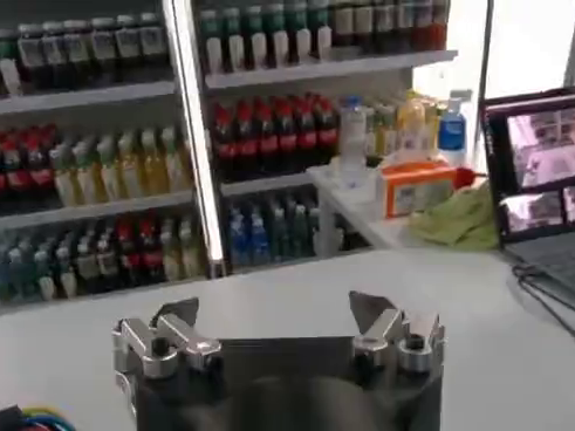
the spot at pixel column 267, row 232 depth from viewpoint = 1446 millimeters
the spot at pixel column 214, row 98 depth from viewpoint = 1515 millimeters
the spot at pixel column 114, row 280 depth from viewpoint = 1355 millimeters
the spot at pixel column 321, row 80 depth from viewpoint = 1630 millimeters
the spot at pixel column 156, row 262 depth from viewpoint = 1361 millimeters
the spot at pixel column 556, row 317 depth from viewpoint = 488 millimeters
